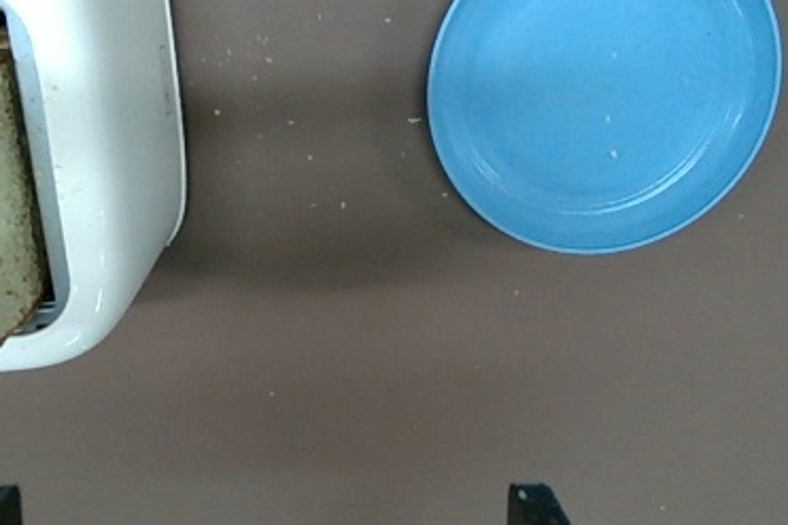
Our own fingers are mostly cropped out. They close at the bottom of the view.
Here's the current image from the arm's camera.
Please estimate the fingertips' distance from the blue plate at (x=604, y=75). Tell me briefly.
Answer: About 38.2 cm straight-line.
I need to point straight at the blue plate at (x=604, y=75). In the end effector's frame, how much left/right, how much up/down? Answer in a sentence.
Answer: You'd move 17.5 cm right and 10.1 cm up.
